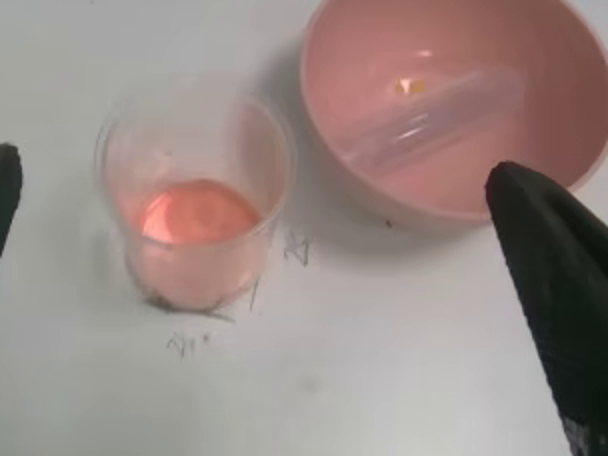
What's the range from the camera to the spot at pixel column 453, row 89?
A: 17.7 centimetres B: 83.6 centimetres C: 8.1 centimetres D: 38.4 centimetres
D
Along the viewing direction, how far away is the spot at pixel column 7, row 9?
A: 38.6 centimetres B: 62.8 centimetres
A
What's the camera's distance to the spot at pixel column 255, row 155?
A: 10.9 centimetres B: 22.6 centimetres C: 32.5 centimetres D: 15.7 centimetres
C
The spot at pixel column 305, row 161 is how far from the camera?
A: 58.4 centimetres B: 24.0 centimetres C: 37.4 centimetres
C
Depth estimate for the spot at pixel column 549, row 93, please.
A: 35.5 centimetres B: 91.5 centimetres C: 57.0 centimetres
A
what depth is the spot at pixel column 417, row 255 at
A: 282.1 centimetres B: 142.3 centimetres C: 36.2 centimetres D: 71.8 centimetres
C
